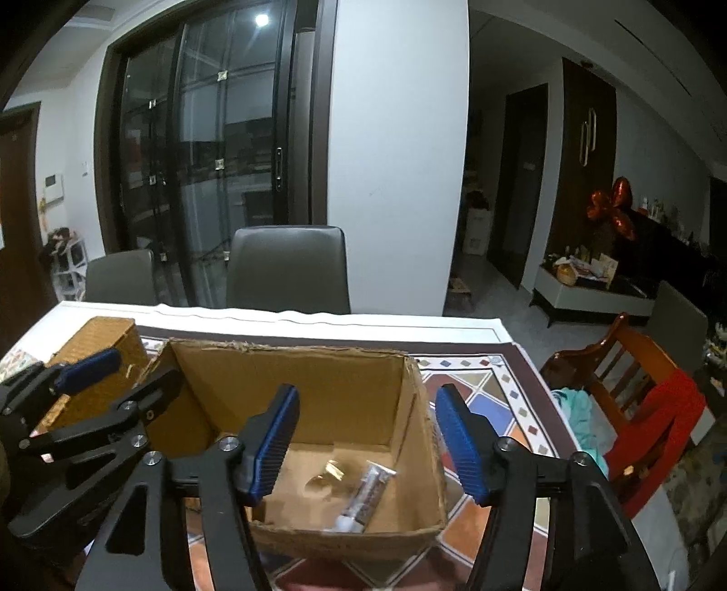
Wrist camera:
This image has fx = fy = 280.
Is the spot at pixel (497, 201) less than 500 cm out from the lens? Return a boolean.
true

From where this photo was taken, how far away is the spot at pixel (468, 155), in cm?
around 317.4 cm

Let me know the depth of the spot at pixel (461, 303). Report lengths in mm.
around 1725 mm

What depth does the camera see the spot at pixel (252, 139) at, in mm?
around 1088 mm

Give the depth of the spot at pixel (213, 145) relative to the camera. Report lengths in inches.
around 42.9 in

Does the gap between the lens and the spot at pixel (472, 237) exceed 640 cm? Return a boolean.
false

